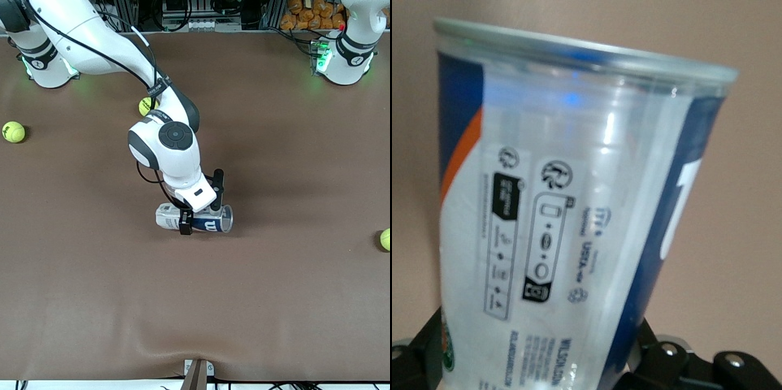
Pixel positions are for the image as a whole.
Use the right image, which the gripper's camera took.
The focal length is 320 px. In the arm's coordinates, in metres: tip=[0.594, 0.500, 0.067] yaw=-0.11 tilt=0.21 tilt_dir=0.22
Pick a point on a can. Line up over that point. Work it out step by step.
Can: at (567, 220)
Where the gripper would land: (539, 310)
Gap right in the image ~ -0.003 m
Gap up in the image ~ 0.057 m
Image right, in the arm's axes = (cos(yaw), sin(yaw)) = (cos(-0.11), sin(-0.11)) = (0.994, -0.110)
Image up, in the arm's axes = (-sin(yaw), cos(yaw)) = (0.110, 0.994)
Move = gap right * image right + gap up * image up = -0.003 * (0.994, -0.110) + 0.057 * (0.110, 0.994) = (0.003, 0.057) m
New position = tip + move = (0.594, 0.500) + (0.003, 0.057) = (0.597, 0.557) m
Distance to move = sqrt(0.003**2 + 0.057**2) = 0.057 m
Lined up before the move (within 0.02 m)? 0.057 >= 0.02, so no
